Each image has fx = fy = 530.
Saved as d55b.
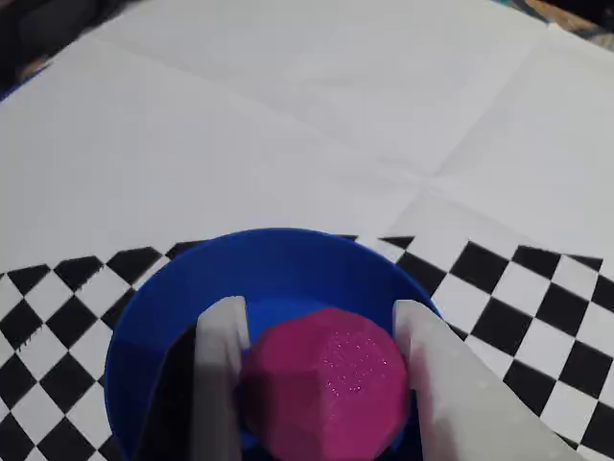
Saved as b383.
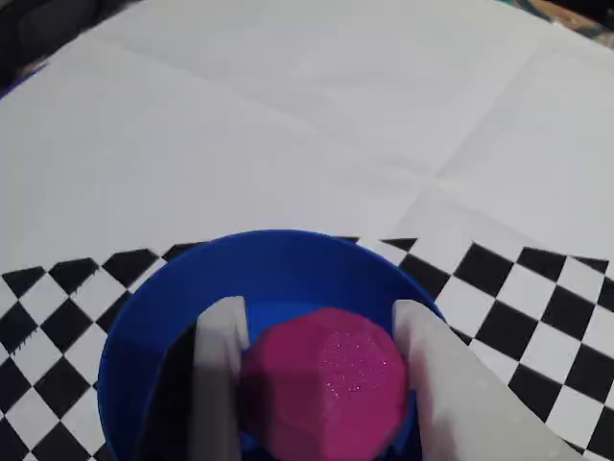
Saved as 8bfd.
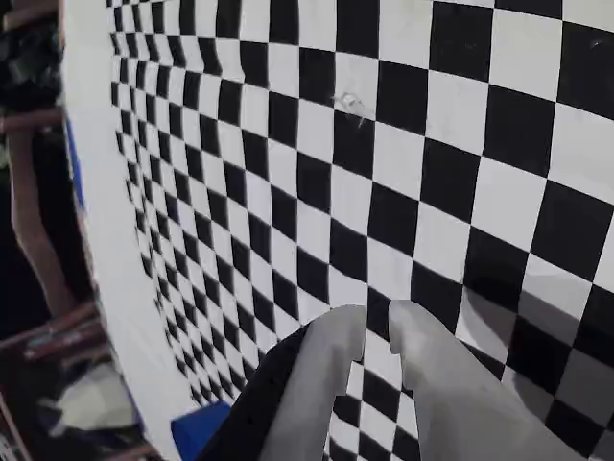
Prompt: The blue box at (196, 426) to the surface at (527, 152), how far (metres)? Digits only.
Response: 0.299

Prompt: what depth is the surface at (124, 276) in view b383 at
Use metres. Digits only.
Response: 0.200

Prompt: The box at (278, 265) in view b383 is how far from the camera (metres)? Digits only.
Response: 0.177

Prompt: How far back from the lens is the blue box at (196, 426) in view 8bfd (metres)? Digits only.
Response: 0.330

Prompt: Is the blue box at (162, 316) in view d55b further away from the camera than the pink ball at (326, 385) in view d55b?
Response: yes

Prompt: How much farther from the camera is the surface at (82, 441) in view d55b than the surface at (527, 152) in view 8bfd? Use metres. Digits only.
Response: 0.030

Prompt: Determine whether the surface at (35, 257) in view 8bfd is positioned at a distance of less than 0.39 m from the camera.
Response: no

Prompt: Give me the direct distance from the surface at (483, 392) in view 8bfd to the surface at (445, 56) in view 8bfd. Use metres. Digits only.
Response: 0.091

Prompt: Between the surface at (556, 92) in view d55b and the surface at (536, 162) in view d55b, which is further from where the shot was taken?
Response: surface at (556, 92) in view d55b

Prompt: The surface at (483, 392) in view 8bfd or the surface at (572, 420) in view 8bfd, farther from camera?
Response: surface at (572, 420) in view 8bfd

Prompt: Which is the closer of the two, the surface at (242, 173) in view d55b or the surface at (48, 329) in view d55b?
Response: surface at (48, 329) in view d55b

